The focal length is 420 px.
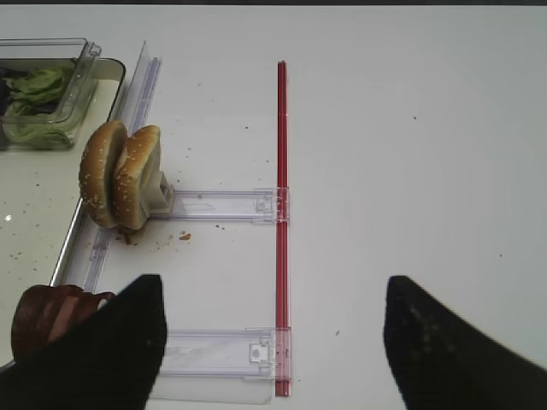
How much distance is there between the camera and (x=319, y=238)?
1.270 feet

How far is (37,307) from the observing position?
10.98 inches

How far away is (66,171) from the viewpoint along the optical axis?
434mm

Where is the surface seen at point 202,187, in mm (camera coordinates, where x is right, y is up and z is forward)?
(-74, 5, 422)

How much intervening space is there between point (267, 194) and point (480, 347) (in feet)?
1.119

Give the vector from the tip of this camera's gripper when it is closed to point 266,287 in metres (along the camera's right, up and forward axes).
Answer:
(-0.008, -0.049, 0.239)

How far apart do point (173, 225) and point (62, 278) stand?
0.101 meters

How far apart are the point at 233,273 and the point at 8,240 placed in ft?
0.689

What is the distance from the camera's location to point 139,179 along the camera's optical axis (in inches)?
13.01

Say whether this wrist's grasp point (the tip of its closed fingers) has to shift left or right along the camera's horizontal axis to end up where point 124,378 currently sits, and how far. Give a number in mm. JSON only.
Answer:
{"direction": "left", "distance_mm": 33}

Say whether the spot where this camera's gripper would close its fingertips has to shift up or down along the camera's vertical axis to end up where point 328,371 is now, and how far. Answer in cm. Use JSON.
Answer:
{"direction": "down", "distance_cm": 10.3}

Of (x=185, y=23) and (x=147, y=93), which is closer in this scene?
(x=147, y=93)

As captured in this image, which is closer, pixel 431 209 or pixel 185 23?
pixel 431 209

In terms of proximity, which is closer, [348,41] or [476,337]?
[476,337]

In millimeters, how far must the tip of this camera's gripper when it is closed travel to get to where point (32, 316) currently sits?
228

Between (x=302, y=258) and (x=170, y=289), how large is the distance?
0.117 metres

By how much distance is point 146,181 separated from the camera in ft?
1.147

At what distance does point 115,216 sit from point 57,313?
91 mm

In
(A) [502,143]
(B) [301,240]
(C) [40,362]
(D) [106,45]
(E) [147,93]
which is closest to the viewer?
(C) [40,362]

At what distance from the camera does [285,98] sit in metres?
0.502

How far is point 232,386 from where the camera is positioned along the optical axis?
1.021ft

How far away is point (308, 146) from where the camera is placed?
45.6 cm

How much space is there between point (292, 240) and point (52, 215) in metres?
0.231

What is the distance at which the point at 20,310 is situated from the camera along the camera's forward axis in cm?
27.7

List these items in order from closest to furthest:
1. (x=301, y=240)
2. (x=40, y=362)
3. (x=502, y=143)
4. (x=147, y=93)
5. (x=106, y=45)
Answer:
(x=40, y=362)
(x=301, y=240)
(x=502, y=143)
(x=147, y=93)
(x=106, y=45)

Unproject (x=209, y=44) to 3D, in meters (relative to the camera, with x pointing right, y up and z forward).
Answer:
(-0.090, 0.200, 0.567)

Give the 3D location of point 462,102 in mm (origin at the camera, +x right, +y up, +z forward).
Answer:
(222, 107, 499)
